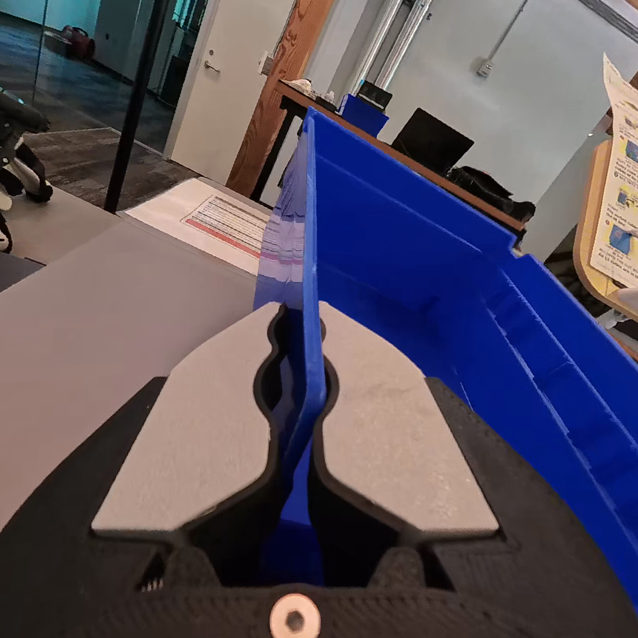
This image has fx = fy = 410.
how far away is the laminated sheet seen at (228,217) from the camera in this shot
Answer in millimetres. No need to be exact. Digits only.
574

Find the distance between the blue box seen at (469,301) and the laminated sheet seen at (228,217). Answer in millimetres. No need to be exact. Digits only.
356

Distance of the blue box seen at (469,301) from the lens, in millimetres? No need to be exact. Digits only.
367

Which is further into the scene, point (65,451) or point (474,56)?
point (474,56)

